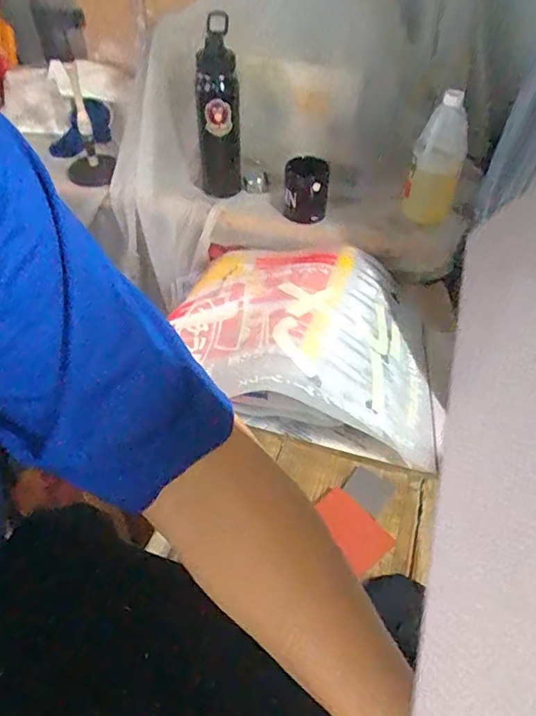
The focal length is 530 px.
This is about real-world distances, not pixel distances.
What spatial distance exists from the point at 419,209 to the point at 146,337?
3.028 ft

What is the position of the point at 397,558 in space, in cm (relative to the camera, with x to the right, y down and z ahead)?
(14.5, 22.4, 59.2)

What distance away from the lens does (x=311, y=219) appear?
1.052 metres

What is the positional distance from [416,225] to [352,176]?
213 mm

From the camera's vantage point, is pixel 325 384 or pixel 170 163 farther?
pixel 170 163

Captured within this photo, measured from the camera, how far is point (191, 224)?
1.111m

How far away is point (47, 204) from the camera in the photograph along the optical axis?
24.5cm

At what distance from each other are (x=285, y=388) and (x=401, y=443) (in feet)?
0.657

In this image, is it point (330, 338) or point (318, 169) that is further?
point (318, 169)

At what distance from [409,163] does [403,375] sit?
1.406ft

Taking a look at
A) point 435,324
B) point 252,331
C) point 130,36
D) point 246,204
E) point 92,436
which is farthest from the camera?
point 130,36

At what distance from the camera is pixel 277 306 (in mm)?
831

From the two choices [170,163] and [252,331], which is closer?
[252,331]

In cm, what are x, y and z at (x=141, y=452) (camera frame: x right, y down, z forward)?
(-6.8, 5.1, 28.4)

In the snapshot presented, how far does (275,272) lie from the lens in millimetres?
933

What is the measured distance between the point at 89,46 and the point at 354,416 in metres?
1.196

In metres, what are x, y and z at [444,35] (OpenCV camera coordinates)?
(0.419, -0.767, 1.262)

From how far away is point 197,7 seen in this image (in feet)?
3.224

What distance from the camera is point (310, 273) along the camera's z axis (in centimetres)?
89.4

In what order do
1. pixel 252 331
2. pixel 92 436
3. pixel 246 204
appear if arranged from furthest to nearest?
pixel 246 204
pixel 252 331
pixel 92 436

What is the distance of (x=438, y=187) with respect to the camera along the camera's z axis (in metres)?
1.010

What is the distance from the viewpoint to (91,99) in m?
1.222

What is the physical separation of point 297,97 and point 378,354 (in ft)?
1.849
